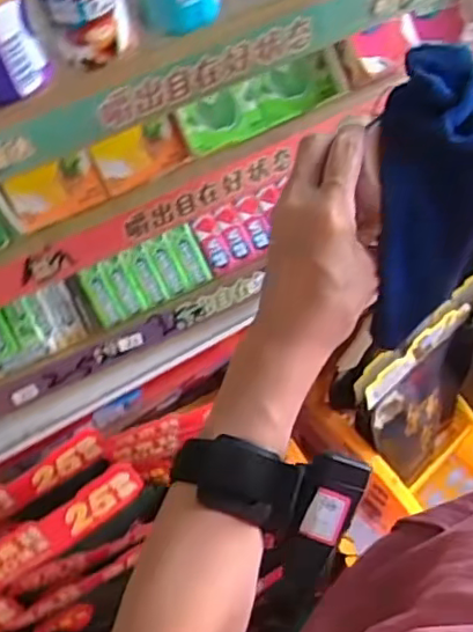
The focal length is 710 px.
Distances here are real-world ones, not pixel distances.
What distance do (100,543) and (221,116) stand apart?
16.26 inches

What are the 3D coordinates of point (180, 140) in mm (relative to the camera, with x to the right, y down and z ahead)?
(-42, -132, 543)

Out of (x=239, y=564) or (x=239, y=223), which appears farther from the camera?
(x=239, y=223)

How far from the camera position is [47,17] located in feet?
1.356

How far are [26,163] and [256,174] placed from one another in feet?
0.641

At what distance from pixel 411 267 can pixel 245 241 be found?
0.301 m

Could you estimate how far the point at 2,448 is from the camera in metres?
0.629

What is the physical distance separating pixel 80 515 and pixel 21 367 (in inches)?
5.64

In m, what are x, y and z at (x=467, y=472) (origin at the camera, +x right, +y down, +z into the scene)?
(0.341, 0.231, 1.036)

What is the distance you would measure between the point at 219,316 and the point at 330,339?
300 millimetres

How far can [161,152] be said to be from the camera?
0.532 m

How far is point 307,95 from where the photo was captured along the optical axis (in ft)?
1.868

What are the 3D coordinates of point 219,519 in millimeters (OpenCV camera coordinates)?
(-8, 98, 342)

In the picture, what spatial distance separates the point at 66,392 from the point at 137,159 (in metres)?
0.229

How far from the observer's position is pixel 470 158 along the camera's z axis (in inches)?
14.07

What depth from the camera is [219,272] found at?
669mm

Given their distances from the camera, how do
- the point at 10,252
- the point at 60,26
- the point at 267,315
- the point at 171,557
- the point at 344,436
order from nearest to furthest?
the point at 171,557 < the point at 267,315 < the point at 60,26 < the point at 10,252 < the point at 344,436

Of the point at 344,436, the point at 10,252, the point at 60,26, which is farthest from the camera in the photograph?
the point at 344,436

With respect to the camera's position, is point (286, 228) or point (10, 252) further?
point (10, 252)

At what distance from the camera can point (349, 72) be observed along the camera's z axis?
0.589m

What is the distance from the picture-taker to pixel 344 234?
0.358 metres

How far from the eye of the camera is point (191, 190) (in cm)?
55.5
